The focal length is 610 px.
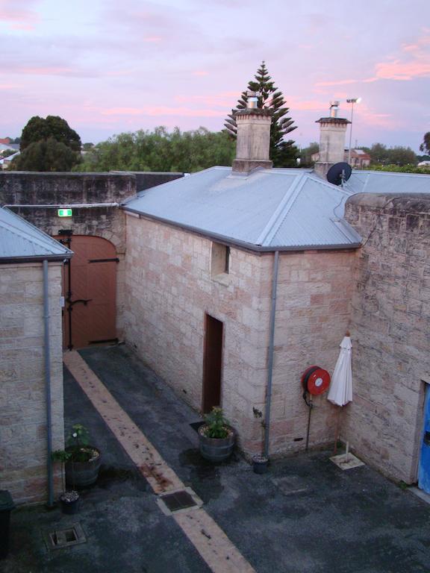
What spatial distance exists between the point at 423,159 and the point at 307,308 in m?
69.6

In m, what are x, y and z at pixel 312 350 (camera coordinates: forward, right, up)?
(10.64, 1.69, -1.11)

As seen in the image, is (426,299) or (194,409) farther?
(194,409)

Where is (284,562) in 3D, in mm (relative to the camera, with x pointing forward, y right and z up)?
(8117, 925, -3665)

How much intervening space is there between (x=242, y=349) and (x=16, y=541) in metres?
4.57

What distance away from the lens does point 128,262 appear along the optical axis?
1608 cm

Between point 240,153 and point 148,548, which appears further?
point 240,153

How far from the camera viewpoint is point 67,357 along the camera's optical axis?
15539 mm

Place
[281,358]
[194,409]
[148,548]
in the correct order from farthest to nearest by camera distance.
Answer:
[194,409], [281,358], [148,548]

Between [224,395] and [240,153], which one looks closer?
[224,395]

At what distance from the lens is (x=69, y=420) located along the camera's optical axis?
12070 mm

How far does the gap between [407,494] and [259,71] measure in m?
33.6

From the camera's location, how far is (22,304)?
8.52 metres

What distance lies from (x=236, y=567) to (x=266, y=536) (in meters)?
0.81

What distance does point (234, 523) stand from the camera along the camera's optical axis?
29.3ft

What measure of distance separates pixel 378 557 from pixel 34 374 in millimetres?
5382

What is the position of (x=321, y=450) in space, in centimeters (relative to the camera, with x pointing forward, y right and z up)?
(1120, 194, -299)

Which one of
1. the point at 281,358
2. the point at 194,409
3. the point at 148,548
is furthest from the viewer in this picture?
the point at 194,409

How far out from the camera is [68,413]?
40.5ft

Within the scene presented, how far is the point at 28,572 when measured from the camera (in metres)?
7.73

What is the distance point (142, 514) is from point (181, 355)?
14.8ft

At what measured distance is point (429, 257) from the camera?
9.12m

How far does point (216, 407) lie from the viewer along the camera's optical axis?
35.3 feet
